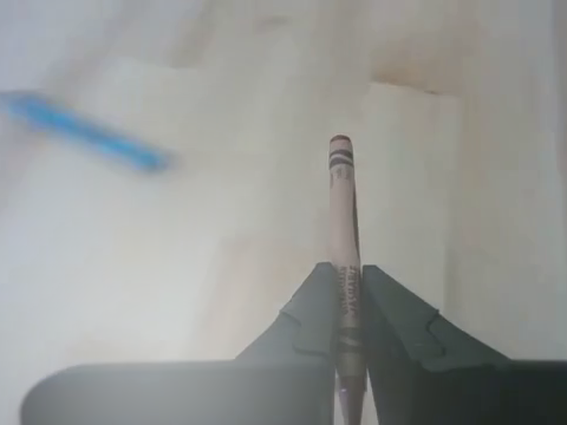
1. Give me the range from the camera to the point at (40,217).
Close to 15.7cm.
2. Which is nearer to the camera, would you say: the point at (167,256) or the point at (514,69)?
That's the point at (167,256).
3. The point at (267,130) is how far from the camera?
Close to 16.9cm.
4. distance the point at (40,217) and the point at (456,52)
Somewhere around 20.1cm.
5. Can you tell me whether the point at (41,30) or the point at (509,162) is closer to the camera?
It looks like the point at (509,162) is nearer.
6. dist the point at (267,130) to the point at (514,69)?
About 12.5cm, straight-line.
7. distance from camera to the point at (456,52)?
Close to 18.4cm.
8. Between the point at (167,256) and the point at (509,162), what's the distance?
My estimate is 14.5cm.
